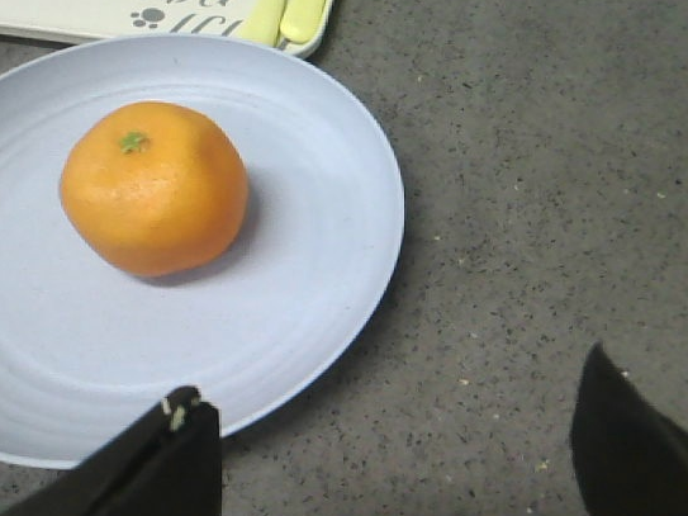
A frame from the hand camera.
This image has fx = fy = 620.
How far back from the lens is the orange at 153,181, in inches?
The depth is 9.3 in.
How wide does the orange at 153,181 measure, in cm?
Looks like 7.1 cm.
